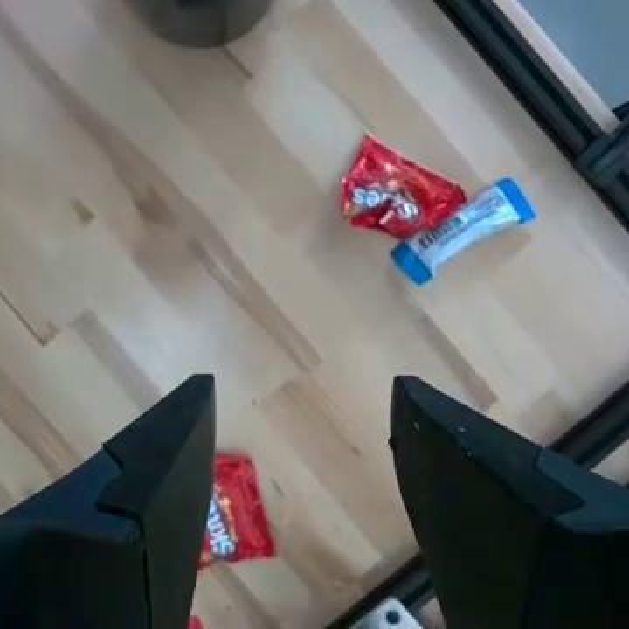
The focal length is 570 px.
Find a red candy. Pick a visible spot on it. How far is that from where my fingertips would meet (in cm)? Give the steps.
Where the fingertips would meet: at (318, 407), depth ≈ 10.9 cm
Red candy: at (399, 200), depth ≈ 37.2 cm
Forward = object depth − fingertip depth = 37.2 − 10.9 = 26.3 cm
Right of the fingertips ≈ 7.9 cm
Down from the fingertips ≈ -9.1 cm
Distance = √(forward² + right² + down²) = √(26.3² + 7.9² + (-9.1)²) = 28.9 cm
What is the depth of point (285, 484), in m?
0.396
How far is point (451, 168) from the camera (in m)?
0.385
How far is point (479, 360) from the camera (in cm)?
38.9
